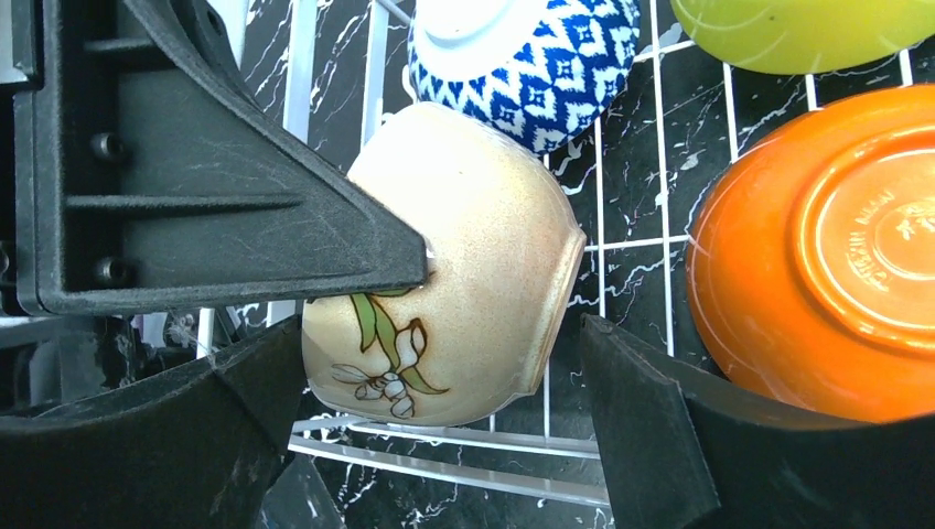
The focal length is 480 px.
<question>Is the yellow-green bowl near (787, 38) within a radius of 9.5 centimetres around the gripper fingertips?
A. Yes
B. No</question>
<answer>B</answer>
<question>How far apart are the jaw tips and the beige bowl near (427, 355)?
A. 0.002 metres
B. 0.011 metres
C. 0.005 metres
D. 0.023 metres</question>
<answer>D</answer>
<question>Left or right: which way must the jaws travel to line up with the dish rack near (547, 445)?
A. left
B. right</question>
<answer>B</answer>
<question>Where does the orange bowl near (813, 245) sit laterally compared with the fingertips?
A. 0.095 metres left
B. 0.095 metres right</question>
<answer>B</answer>
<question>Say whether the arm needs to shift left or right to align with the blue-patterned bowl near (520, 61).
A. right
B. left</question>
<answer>A</answer>
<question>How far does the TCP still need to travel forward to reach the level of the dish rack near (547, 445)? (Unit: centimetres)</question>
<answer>0.6 centimetres</answer>
